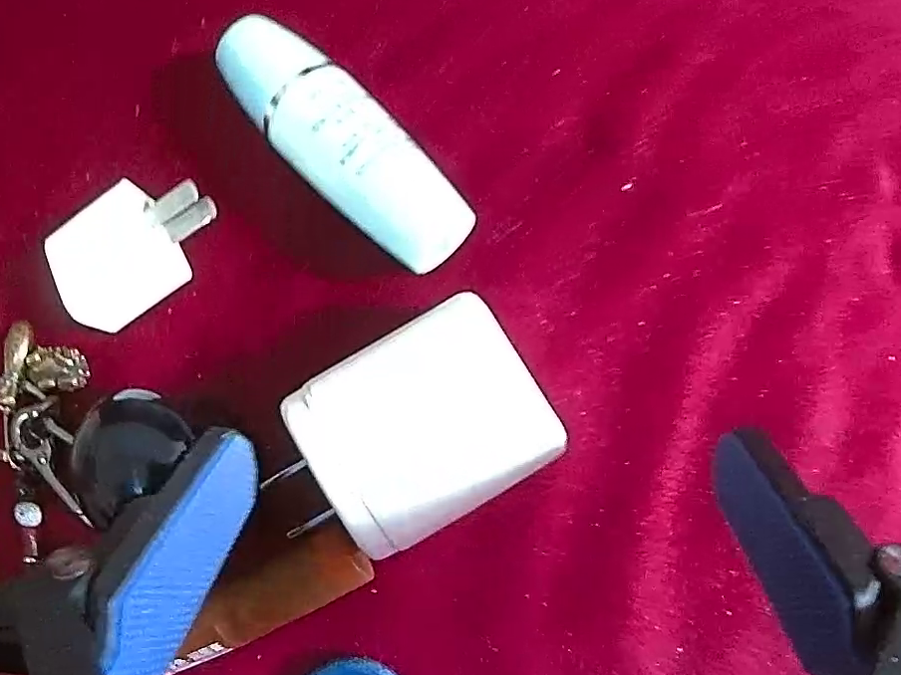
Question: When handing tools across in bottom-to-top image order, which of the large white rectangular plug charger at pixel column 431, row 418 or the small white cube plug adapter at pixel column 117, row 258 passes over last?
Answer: the small white cube plug adapter

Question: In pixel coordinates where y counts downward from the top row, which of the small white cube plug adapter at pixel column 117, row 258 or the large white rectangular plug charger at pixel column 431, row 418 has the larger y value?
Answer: the large white rectangular plug charger

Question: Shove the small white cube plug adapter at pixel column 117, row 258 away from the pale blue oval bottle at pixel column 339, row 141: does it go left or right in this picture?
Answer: left

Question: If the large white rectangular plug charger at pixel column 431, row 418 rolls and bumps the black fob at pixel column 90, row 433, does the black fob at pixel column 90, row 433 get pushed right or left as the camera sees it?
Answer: left

